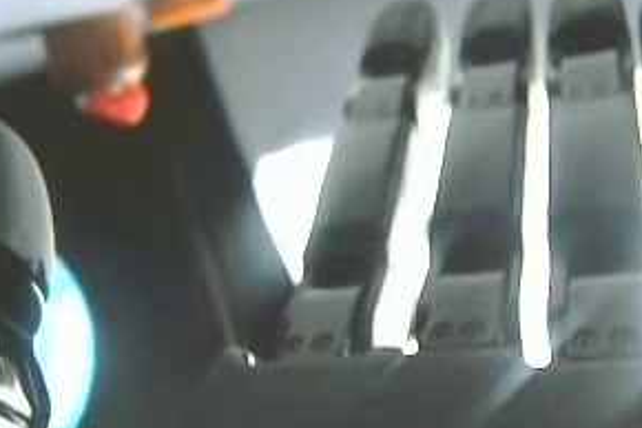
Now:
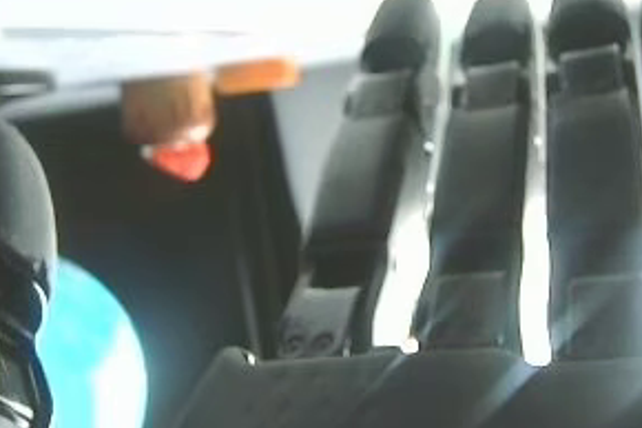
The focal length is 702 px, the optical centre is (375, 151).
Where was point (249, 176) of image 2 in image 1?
[186, 115]
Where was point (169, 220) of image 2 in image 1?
[110, 174]
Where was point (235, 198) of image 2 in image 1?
[176, 141]
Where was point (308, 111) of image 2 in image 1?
[242, 43]
